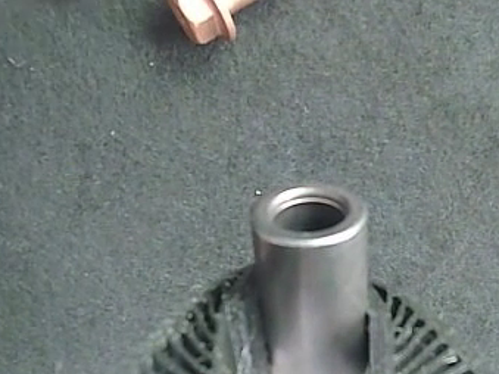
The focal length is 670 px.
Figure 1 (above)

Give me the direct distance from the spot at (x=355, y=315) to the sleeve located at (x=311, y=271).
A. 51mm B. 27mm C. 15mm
C
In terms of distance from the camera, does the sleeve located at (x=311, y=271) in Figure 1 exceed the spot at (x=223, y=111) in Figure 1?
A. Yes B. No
B
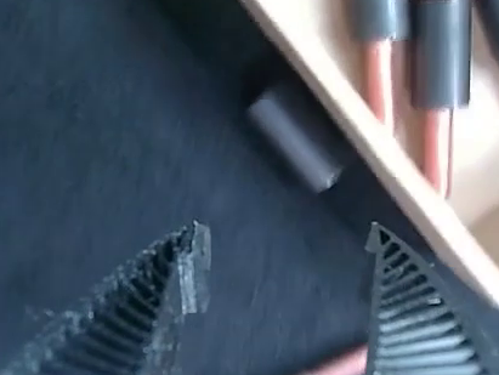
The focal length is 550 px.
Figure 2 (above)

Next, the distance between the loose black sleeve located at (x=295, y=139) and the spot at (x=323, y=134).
10mm.
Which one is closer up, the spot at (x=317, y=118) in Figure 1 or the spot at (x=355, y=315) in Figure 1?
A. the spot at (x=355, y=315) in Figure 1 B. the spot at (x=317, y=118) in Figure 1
A
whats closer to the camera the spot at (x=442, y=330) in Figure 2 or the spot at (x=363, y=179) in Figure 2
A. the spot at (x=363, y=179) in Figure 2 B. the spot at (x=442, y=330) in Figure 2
B
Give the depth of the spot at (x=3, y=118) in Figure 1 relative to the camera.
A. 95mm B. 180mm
B
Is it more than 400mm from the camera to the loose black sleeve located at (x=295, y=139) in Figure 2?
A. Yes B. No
B
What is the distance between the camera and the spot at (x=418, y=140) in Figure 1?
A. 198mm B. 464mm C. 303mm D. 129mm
A
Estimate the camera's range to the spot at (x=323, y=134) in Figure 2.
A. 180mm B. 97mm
A
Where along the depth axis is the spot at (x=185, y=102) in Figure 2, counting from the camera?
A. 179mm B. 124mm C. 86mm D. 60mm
A
